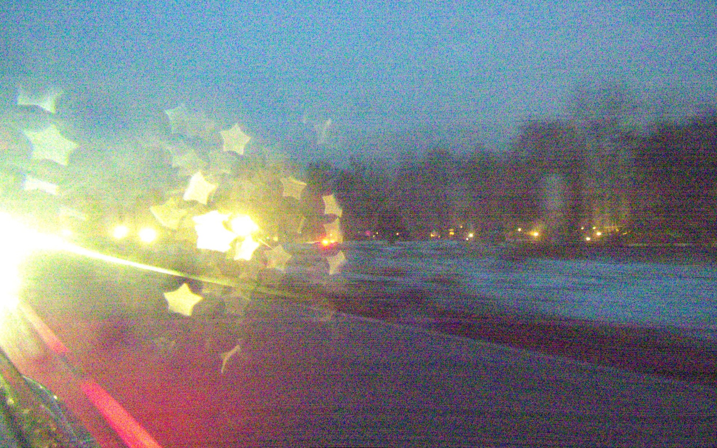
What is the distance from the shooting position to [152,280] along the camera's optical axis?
426 inches

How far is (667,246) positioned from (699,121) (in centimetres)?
749

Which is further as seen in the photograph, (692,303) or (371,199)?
(371,199)

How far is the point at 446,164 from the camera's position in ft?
218

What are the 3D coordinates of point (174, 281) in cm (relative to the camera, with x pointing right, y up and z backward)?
(-503, -160, -1052)

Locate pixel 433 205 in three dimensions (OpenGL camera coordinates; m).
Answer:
(15.03, 3.22, -70.12)

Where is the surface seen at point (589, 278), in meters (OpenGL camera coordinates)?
(5.31, -1.22, -8.36)

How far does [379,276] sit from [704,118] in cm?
2531

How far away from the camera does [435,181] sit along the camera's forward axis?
71.2m

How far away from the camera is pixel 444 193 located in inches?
2727

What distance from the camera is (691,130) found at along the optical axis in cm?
2077

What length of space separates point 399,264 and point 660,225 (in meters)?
23.1

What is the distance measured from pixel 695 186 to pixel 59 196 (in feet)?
197

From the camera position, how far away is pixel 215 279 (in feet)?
32.6

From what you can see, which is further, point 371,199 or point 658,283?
point 371,199

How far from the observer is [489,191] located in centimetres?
5607

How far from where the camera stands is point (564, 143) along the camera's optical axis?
27.8 m

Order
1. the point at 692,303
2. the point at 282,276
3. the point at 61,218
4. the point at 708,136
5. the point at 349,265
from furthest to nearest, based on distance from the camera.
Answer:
1. the point at 61,218
2. the point at 708,136
3. the point at 349,265
4. the point at 282,276
5. the point at 692,303

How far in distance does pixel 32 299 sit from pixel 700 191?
3137 centimetres

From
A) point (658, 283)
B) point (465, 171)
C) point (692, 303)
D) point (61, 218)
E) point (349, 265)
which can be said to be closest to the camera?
point (692, 303)

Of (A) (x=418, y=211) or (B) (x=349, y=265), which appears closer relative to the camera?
(B) (x=349, y=265)

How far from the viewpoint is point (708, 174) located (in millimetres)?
22075

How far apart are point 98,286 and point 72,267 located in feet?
22.9
